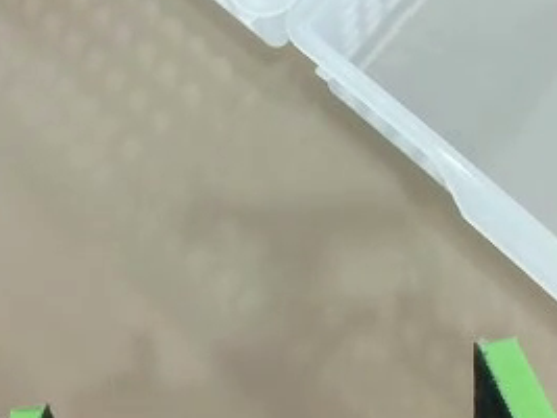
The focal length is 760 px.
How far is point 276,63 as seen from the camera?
0.274 metres

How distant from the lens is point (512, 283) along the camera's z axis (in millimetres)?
263

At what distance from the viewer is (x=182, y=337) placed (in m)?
0.268

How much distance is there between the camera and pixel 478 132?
26.7 cm

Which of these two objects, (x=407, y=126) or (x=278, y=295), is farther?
(x=278, y=295)

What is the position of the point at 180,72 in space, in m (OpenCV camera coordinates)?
(-0.036, -0.050, 0.275)

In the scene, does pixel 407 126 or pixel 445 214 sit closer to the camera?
pixel 407 126

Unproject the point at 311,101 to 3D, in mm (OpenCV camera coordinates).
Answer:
(12, -39, 272)

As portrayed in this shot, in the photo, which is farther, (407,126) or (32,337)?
(32,337)

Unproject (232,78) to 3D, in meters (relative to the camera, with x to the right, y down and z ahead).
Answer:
(-0.017, -0.048, 0.274)

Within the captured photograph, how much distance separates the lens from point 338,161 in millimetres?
270

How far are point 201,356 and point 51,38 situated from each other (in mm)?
133

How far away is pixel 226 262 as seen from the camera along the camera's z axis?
0.269 meters

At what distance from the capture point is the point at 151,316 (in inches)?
10.59

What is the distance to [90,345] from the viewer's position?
269 millimetres

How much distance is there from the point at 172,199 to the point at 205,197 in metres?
0.012

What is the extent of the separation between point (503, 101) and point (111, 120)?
0.475ft

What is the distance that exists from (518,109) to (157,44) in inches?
5.35

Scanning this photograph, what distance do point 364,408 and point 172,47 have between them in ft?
0.490

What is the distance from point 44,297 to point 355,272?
0.114m

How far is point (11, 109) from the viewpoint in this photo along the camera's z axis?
277 mm
